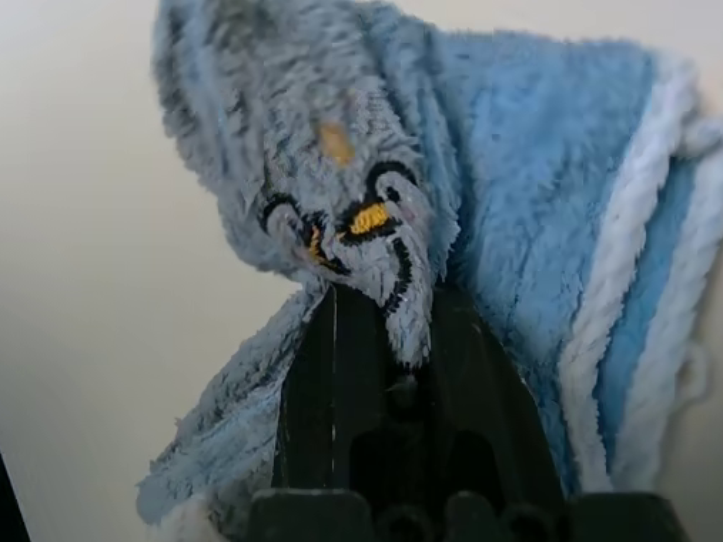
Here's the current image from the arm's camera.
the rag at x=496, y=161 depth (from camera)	118 millimetres
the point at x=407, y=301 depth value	101 millimetres
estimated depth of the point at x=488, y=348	95 millimetres
